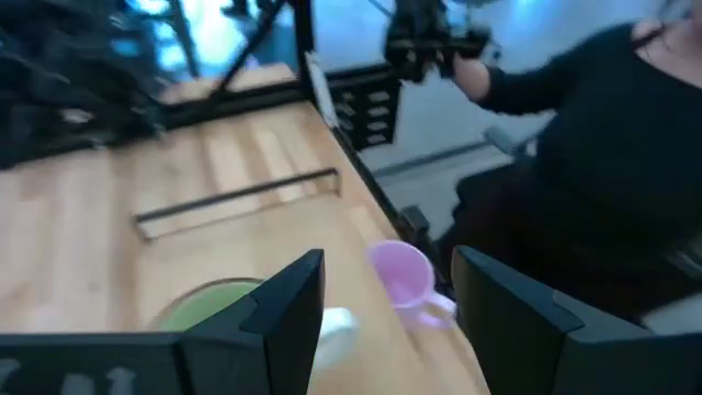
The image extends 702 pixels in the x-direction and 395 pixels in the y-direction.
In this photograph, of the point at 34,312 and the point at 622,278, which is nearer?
the point at 34,312

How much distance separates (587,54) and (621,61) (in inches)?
2.83

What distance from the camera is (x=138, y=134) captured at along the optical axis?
0.686 metres

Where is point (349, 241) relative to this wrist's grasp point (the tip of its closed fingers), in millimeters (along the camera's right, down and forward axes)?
(-16, 22, 249)

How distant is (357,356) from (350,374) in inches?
0.59

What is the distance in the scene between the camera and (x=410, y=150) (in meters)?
1.992

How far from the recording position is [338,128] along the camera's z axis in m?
0.736

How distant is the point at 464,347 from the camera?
1.433 feet

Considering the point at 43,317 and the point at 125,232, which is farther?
the point at 125,232

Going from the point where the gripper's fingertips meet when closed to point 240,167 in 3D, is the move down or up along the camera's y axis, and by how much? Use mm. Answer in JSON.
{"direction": "up", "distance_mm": 81}

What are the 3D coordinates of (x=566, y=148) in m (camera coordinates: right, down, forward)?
(0.386, -0.096, 0.643)

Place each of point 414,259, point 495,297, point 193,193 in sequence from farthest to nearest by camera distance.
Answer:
point 193,193 > point 414,259 > point 495,297

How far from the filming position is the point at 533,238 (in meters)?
0.793

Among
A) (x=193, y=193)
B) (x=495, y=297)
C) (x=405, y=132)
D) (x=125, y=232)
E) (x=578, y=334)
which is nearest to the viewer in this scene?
(x=578, y=334)

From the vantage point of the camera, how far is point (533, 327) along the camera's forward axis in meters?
0.066

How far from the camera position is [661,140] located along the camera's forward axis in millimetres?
513

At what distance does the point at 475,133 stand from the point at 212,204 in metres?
1.881

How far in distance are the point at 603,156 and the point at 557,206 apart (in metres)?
0.147

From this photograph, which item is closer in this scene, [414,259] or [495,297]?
[495,297]

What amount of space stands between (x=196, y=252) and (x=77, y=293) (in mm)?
260

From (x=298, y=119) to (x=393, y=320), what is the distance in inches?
21.80

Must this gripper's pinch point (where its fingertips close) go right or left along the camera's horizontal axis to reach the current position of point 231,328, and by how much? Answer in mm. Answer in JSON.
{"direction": "left", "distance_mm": 31}

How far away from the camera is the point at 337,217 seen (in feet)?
1.245

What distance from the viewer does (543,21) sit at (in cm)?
205.3

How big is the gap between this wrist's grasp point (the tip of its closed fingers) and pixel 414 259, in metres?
0.325

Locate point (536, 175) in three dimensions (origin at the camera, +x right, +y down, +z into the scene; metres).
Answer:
(0.384, -0.055, 0.745)

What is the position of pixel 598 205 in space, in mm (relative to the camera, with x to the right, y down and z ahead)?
(432, 8, 625)
